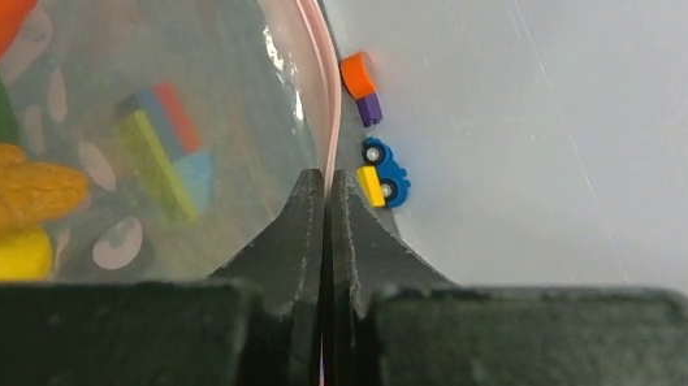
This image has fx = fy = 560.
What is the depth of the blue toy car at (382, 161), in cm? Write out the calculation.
Actual size ≈ 9.2 cm
Edge pixels: (371, 137), (402, 202)
Size in the image = sqrt((402 - 371)^2 + (202 - 137)^2) = 72 px
Depth = focal length * actual size / size in the image = 560 * 9.2 / 72 = 71.6 cm
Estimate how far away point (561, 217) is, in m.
0.643
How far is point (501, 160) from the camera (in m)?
0.683
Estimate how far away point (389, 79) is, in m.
0.768
